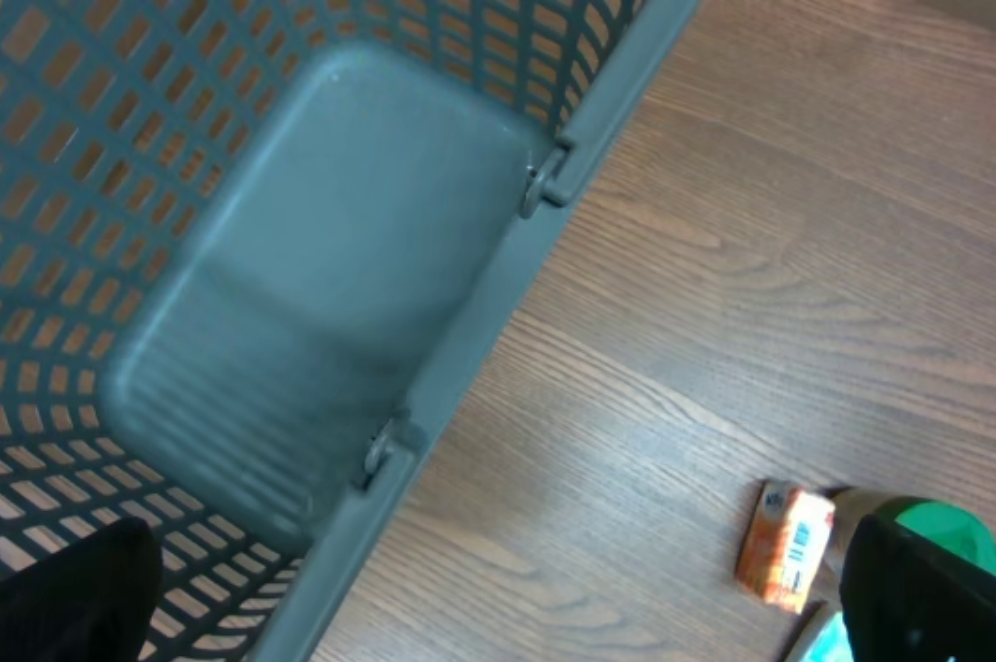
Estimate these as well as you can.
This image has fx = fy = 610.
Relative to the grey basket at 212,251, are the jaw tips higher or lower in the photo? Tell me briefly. The jaw tips are lower in the photo.
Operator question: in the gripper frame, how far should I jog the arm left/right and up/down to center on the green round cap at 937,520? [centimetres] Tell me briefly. You'd move 26.3 cm right and 17.6 cm down.
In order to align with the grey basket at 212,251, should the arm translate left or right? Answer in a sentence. To reach the grey basket at 212,251, the hand has to go left.
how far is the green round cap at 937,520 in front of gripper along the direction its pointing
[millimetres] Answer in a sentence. The approach depth from the fingertips to the green round cap at 937,520 is about 197 mm.
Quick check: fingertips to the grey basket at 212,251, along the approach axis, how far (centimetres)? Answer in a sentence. The approach depth from the fingertips to the grey basket at 212,251 is about 37.5 cm.
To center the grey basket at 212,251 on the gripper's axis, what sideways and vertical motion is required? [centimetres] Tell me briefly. Move the gripper 20.8 cm left and 7.2 cm down.
